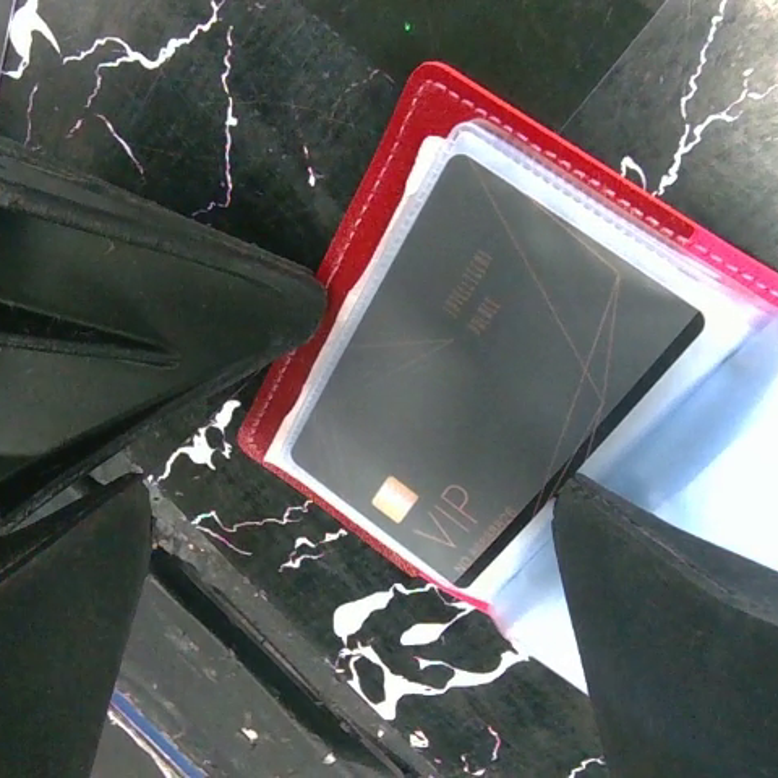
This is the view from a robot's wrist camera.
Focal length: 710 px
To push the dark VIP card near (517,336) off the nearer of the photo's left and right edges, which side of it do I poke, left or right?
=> Left.
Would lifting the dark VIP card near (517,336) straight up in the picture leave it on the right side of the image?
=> Yes.
